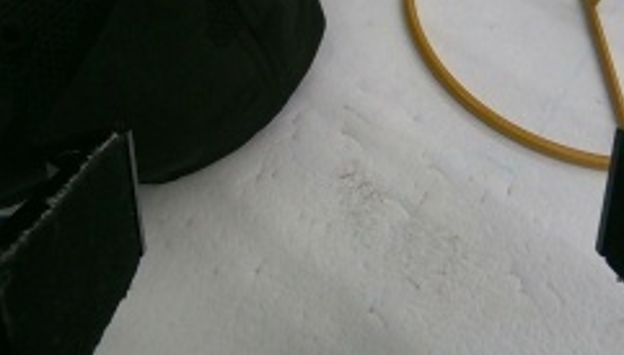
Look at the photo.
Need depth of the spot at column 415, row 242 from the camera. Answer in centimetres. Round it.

Approximately 19 cm.

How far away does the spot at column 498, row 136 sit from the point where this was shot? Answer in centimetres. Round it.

That's 21 cm.

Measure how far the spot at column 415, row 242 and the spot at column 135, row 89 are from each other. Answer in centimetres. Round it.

Approximately 10 cm.

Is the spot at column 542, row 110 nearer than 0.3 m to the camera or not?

yes

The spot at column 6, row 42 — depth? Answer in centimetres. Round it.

Maybe 11 cm.

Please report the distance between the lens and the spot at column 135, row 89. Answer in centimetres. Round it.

I'd estimate 14 cm.

